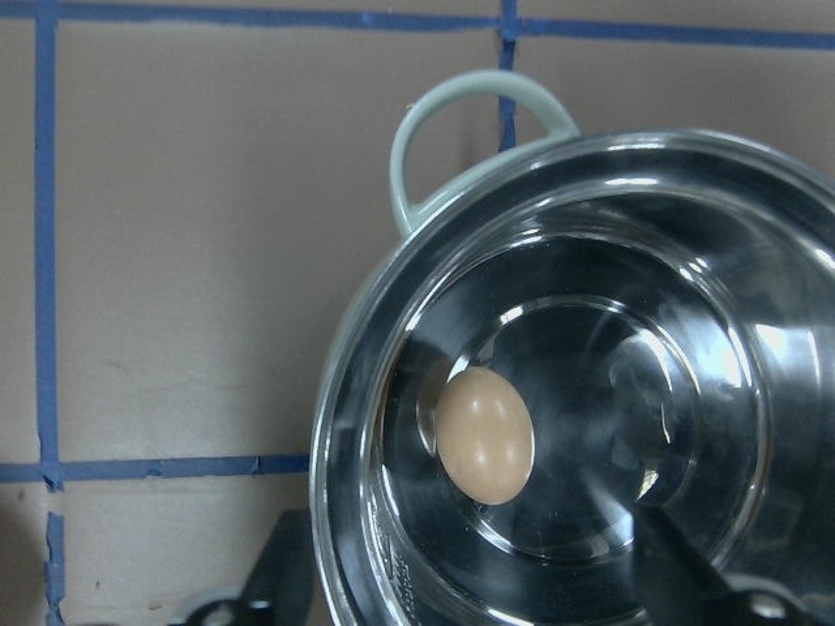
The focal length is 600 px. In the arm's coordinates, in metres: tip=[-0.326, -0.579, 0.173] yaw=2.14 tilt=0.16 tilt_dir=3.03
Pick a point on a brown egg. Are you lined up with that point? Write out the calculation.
Brown egg: pixel (483, 424)
Where the gripper would land: (421, 440)
Offset right in the image ≈ 0.025 m
Offset up in the image ≈ 0.010 m
Image right, in the arm's axes = (cos(yaw), sin(yaw)) = (cos(2.14), sin(2.14)) = (-0.539, 0.842)
Image up, in the arm's axes = (-sin(yaw), cos(yaw)) = (-0.842, -0.539)
Move = offset right · image right + offset up · image up = 0.025 · (-0.539, 0.842) + 0.010 · (-0.842, -0.539) = (-0.022, 0.016) m
Target = tip + move = (-0.326, -0.579) + (-0.022, 0.016) = (-0.348, -0.563) m
Distance to move = √((-0.022)² + 0.016²) = 0.027 m
Lined up (within 0.02 m)? 0.027 ≥ 0.02, so no
